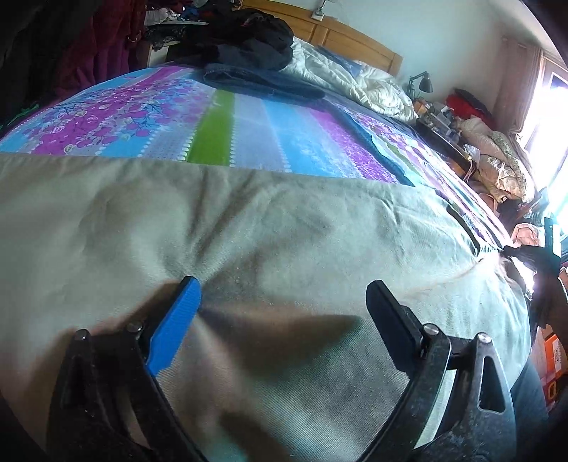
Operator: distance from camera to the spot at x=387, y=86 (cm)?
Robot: 119.8 cm
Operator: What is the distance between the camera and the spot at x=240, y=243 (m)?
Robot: 0.140 m
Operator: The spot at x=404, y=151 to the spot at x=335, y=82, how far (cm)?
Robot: 72.8 cm
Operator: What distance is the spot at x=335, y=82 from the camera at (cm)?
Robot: 101.0 cm
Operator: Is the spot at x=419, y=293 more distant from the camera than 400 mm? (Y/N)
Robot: N
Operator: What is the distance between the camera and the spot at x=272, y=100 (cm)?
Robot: 43.2 cm
